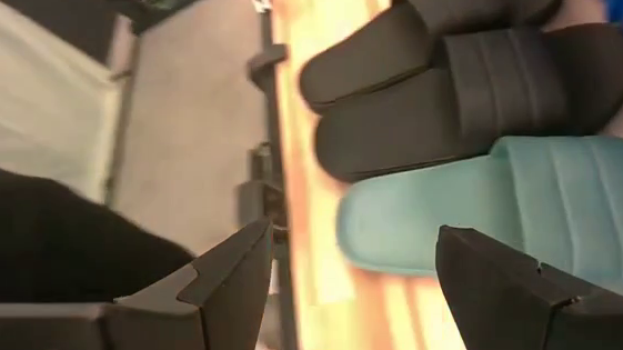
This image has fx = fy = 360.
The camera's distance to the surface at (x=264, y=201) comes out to 328 millimeters.
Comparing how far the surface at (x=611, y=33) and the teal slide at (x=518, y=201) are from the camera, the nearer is the teal slide at (x=518, y=201).
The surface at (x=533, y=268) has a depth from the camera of 71 millimeters.
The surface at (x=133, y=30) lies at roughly 638 millimeters from the camera.
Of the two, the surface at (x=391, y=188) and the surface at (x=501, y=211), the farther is the surface at (x=391, y=188).
